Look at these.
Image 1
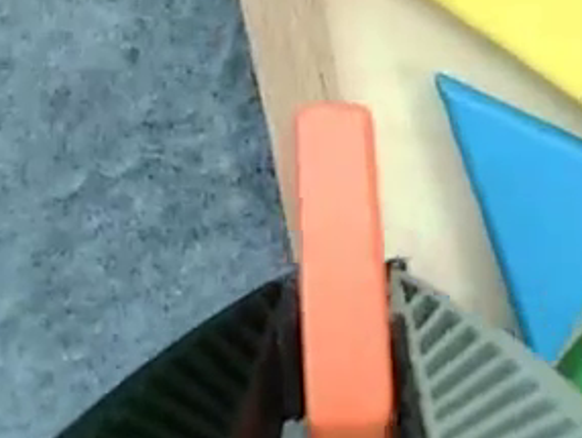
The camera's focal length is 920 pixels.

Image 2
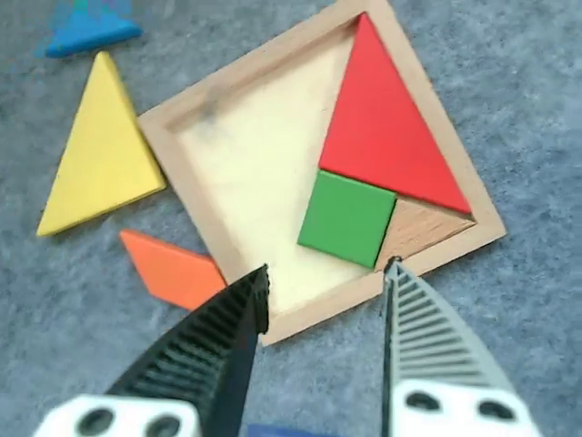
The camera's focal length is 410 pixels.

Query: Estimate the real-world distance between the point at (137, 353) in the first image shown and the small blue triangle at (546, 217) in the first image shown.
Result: 7.1 cm
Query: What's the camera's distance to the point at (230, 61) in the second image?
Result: 19.1 cm
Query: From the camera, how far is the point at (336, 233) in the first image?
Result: 10.9 cm
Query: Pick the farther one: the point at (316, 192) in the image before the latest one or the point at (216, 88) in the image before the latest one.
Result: the point at (216, 88) in the image before the latest one
